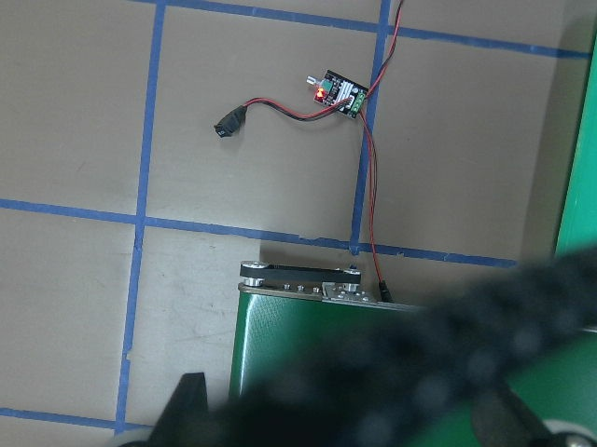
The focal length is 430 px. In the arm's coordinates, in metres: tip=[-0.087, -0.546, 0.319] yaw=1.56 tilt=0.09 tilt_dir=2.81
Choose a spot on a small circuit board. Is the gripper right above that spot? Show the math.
Small circuit board: at (334, 88)
Going straight down, the gripper lands at: (334, 380)
Error right in the picture ≈ 0.032 m
Error up in the picture ≈ 0.194 m
Picture right, in the arm's axes = (cos(yaw), sin(yaw)) = (cos(1.56), sin(1.56)) = (0.011, 1.000)
Picture up, in the arm's axes = (-sin(yaw), cos(yaw)) = (-1.000, 0.011)
Move = error right × picture right + error up × picture up = 0.032 × (0.011, 1.000) + 0.194 × (-1.000, 0.011) = (-0.194, 0.034) m
New position = tip + move = (-0.087, -0.546) + (-0.194, 0.034) = (-0.281, -0.512) m
Length of the move = √((-0.194)² + 0.034²) = 0.197 m
Lined up (within 0.02 m)? 0.197 ≥ 0.02, so no
